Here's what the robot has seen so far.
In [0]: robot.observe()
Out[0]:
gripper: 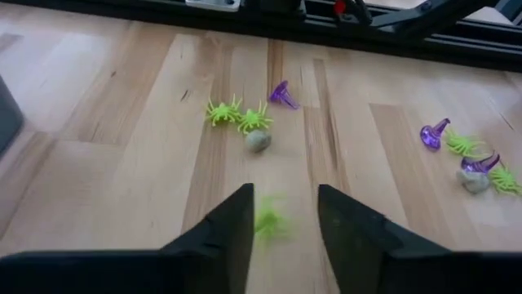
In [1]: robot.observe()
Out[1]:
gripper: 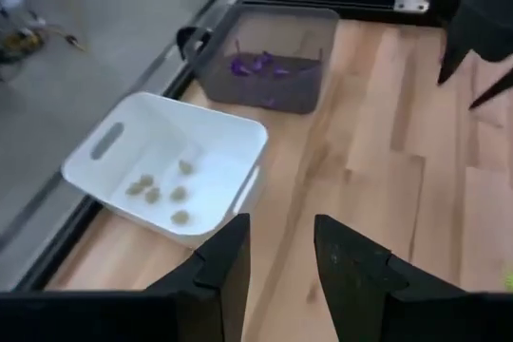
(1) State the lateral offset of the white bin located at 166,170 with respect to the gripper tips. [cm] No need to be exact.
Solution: left 13
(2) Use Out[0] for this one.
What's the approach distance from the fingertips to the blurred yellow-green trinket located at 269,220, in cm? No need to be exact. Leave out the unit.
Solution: 3
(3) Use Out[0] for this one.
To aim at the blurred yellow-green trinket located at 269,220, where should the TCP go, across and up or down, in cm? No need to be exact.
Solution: left 1 / down 3
